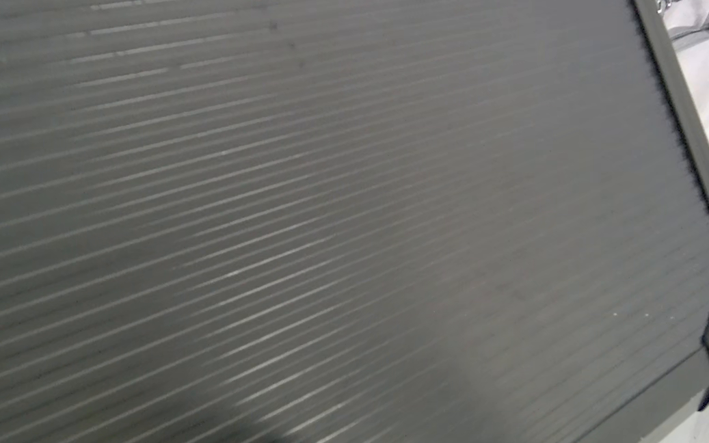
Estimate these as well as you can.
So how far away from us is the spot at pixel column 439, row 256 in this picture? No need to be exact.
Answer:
Around 12 cm.
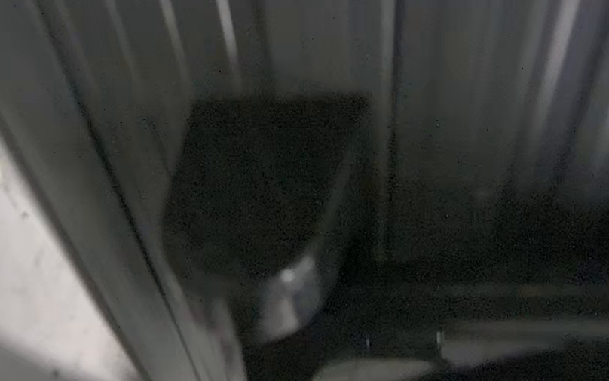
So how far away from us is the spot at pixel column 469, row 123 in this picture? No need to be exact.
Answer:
Around 5 cm.
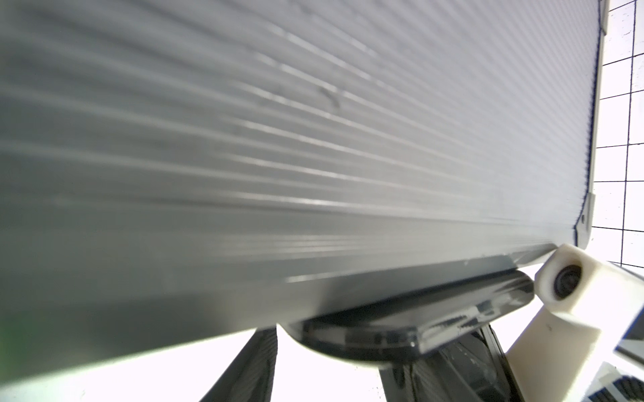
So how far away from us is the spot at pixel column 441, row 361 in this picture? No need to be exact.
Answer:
Around 7 cm.
